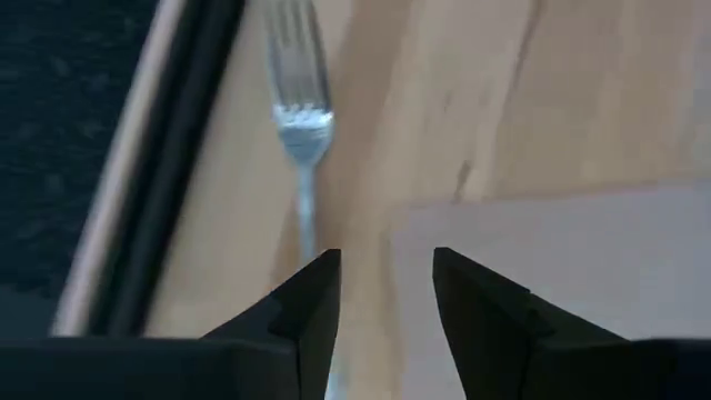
- the silver fork at (302,123) sideways correction (mm; count right as positive): -37
- Image vertical correction to aim the jaws at the silver fork at (302,123): up
